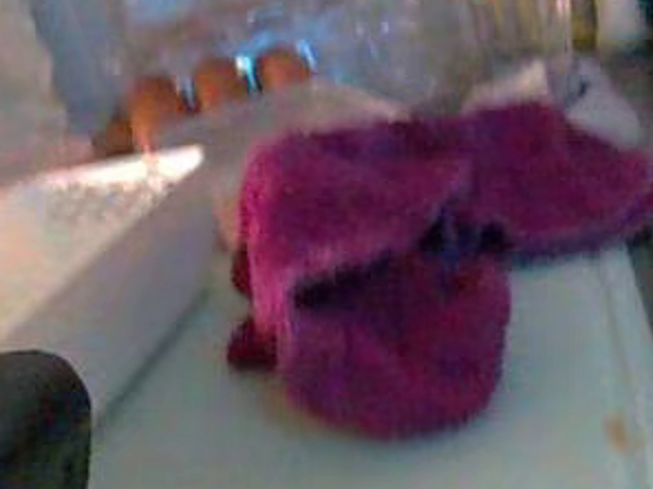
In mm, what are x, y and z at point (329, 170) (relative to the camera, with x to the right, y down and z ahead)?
(1, -22, 284)

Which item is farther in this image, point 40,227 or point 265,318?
point 40,227

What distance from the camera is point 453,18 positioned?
0.571 meters

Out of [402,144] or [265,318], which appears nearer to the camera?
[265,318]

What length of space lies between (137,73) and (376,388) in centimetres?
47.6

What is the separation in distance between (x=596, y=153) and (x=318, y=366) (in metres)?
0.168

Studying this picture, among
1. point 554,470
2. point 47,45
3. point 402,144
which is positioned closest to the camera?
point 554,470

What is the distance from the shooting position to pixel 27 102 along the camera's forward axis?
2.448 ft

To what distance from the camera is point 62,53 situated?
74.0 centimetres

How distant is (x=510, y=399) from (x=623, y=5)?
0.416 metres

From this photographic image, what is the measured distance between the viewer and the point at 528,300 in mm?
286

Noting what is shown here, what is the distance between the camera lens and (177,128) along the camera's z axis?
0.541 meters

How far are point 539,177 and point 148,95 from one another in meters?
0.346

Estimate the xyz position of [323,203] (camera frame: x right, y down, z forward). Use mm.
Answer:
(-1, -11, 264)

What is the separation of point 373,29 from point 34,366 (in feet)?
1.764

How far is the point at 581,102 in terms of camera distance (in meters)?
0.439

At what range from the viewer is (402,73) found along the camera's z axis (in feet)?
1.985

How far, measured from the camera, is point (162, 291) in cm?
30.6

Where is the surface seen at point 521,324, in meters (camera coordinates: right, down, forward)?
(0.059, 0.025, 0.273)

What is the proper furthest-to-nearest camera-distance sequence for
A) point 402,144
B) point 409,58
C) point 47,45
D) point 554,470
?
point 47,45 > point 409,58 > point 402,144 > point 554,470

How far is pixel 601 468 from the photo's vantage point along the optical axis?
20.3 centimetres

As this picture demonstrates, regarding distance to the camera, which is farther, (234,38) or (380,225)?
(234,38)

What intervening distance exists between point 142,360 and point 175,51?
1.343 ft
